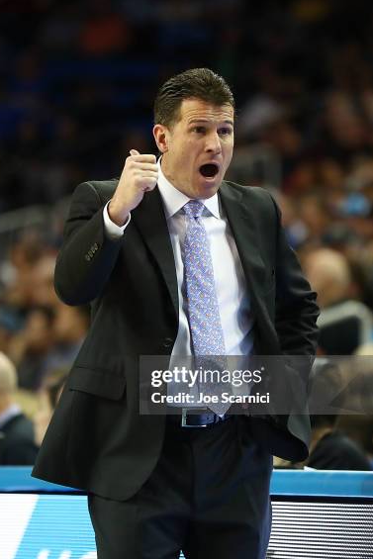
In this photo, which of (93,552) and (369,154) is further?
(369,154)

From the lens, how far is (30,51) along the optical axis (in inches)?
1226

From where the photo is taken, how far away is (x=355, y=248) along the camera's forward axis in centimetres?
1717

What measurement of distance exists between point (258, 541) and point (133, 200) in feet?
3.02

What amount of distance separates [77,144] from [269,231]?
21929 mm

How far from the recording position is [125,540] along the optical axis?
5718 millimetres

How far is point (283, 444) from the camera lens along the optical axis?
604 cm

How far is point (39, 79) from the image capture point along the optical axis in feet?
100

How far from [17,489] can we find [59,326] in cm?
1048

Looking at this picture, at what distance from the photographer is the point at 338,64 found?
25.5 metres

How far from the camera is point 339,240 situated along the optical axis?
57.9 feet

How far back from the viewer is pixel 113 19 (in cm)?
3069

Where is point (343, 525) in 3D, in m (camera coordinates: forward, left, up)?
(7.29, -0.48, -0.74)

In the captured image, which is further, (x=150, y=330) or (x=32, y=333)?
(x=32, y=333)

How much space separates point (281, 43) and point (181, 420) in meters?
22.1

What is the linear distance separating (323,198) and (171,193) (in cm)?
1481

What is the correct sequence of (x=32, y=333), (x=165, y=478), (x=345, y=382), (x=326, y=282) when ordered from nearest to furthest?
(x=165, y=478) → (x=345, y=382) → (x=326, y=282) → (x=32, y=333)

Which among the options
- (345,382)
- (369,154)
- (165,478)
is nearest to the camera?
(165,478)

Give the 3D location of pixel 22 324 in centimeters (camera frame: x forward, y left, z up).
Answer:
(2141, 146, -39)

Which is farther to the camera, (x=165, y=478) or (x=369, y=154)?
(x=369, y=154)

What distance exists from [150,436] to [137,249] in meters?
0.50

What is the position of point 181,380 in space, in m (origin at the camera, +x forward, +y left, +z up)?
(5.87, 0.01, -0.25)

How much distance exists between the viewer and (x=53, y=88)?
30.5 m
